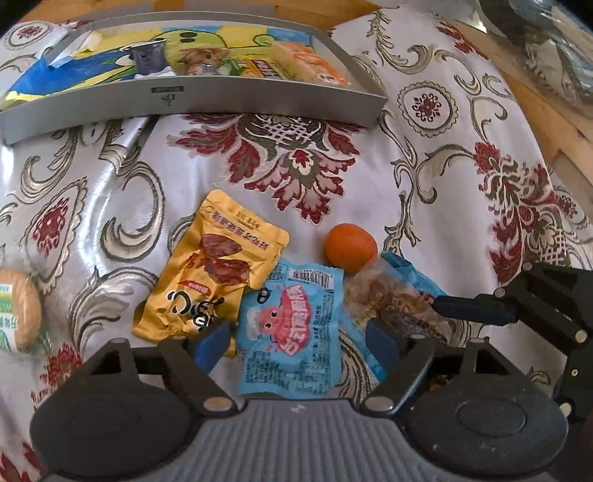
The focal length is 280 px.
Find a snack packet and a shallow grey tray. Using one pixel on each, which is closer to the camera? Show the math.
Snack packet: at (289, 339), depth ≈ 14.7 cm
Shallow grey tray: at (359, 106), depth ≈ 20.7 cm
Comparison: 14.7 < 20.7
Closer: snack packet
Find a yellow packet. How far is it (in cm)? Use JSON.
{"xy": [229, 250], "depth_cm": 16.5}
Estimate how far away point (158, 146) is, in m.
0.161
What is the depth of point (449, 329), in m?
0.164
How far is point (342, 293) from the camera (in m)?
0.177
